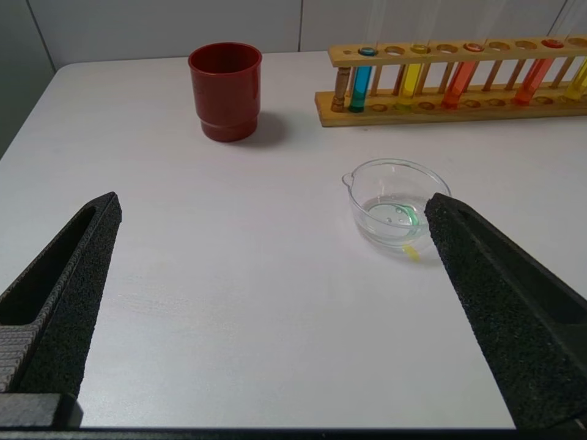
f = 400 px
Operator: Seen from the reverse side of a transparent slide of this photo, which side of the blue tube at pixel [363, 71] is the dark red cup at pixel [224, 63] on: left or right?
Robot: right
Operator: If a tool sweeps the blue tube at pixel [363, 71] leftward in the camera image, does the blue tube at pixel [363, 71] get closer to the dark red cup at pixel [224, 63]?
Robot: yes
